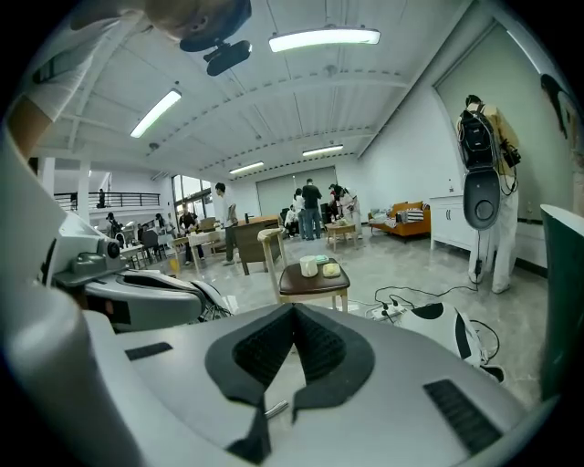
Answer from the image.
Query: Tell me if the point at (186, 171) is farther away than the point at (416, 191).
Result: yes
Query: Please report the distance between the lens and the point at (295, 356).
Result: roughly 2.0 ft
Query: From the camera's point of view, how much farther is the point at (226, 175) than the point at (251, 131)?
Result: roughly 6.2 ft
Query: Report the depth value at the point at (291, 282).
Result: roughly 2.2 ft
